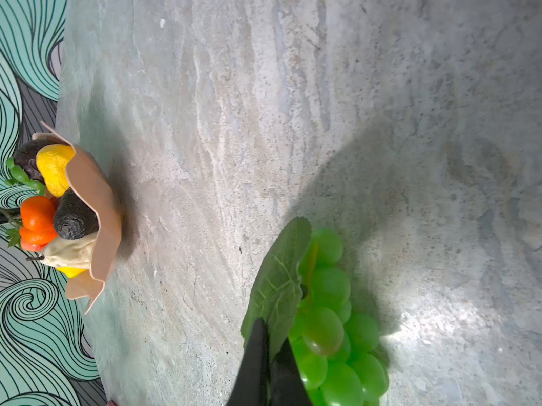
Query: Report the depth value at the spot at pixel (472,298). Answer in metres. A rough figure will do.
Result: Around 0.11 metres.
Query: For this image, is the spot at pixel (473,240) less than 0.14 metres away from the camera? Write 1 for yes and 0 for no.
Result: 1
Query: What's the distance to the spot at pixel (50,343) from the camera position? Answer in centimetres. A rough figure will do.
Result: The camera is 64 centimetres from the spot at pixel (50,343).
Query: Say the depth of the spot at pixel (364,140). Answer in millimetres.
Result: It's 123 millimetres away.
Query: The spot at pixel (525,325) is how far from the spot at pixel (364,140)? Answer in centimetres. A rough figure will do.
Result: approx 10 centimetres
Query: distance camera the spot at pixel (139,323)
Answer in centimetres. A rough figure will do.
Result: Estimated at 38 centimetres.
